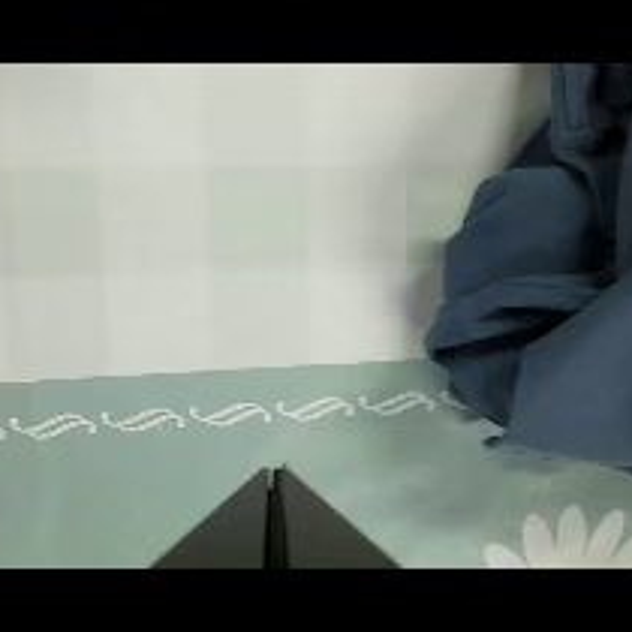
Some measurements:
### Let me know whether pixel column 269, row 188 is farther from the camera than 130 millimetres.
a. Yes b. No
a.

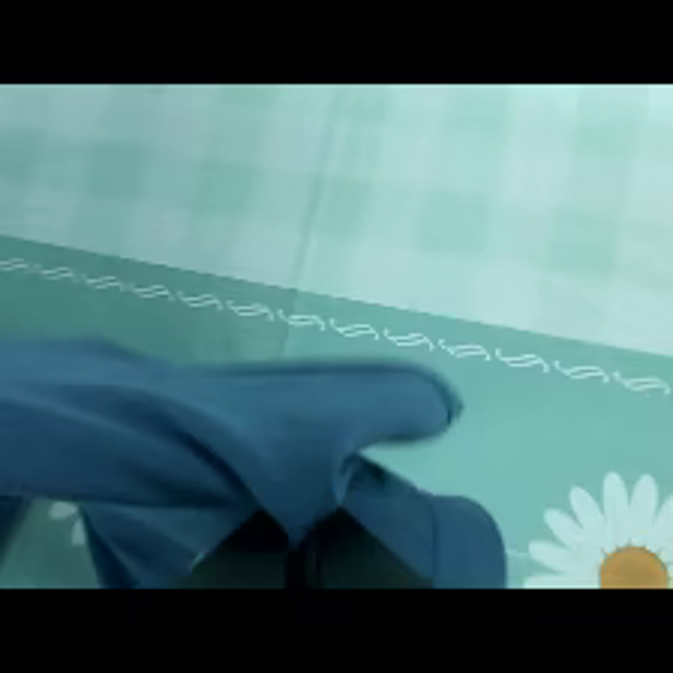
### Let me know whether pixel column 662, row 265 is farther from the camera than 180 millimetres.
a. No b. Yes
b.

